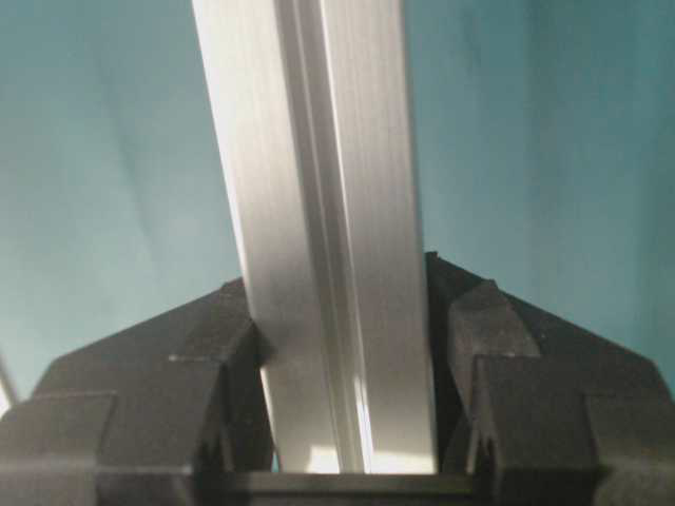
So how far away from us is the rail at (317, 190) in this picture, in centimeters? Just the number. 11.0
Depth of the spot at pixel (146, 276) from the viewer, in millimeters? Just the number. 422
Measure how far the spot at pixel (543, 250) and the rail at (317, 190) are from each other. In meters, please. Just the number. 0.316
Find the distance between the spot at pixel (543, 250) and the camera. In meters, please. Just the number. 0.400
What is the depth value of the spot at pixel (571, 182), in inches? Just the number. 15.1
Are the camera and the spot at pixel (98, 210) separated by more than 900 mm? Nope.
